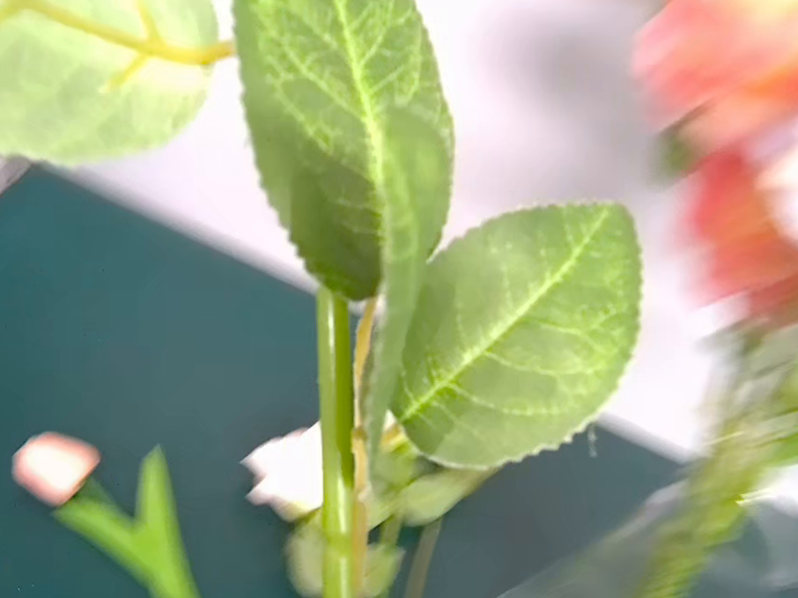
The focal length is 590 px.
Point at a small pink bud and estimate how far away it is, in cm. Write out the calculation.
Pixel: (56, 465)
Opposite edges: (26, 443), (82, 484)
Apparent size = √((82 − 26)² + (484 − 443)²) = 69 px
True size ≈ 5.0 cm
Depth = focal length × true size / apparent size = 590 × 5.0 / 69 = 42.8 cm
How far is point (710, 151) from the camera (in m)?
0.202
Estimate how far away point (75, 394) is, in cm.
46.6
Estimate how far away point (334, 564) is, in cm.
9.0
